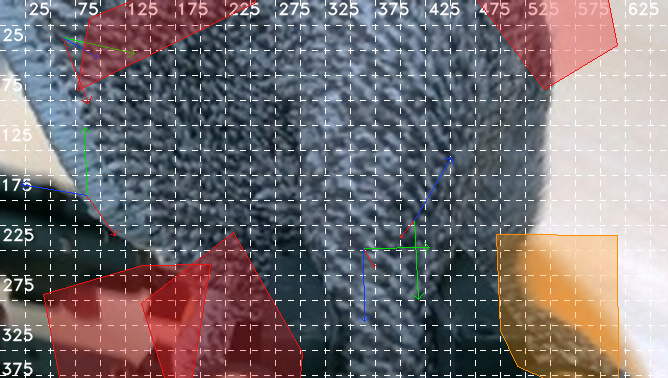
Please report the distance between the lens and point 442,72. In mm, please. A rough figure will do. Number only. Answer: 83
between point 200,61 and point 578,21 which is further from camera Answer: point 578,21
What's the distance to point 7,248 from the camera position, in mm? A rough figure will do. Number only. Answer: 180
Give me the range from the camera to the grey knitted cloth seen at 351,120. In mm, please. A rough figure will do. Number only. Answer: 82
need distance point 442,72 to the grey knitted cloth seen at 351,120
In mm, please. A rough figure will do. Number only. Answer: 13
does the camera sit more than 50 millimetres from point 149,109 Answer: yes
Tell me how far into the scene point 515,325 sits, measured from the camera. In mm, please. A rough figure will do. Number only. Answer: 75
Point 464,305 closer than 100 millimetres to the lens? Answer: yes
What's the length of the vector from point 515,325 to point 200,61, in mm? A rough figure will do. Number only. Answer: 57
